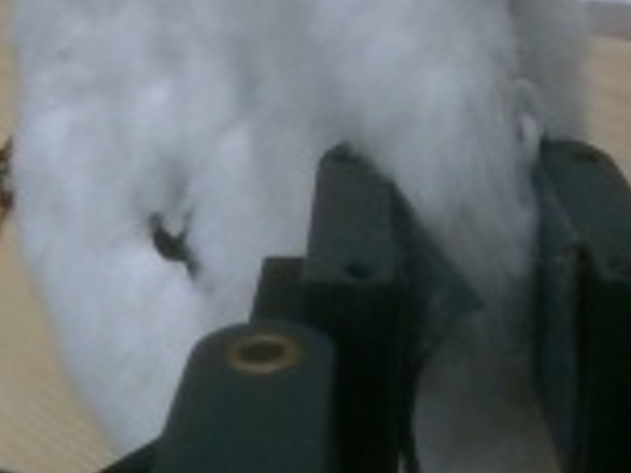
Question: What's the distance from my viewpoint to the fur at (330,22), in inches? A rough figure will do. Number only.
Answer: 4

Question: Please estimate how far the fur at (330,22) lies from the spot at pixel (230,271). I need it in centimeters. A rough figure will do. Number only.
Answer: 4

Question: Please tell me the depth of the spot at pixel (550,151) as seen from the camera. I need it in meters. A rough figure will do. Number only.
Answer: 0.10

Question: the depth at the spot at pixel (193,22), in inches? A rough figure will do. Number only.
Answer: 5

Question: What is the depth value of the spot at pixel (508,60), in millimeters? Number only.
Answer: 90

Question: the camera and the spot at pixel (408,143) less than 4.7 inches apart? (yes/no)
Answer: yes

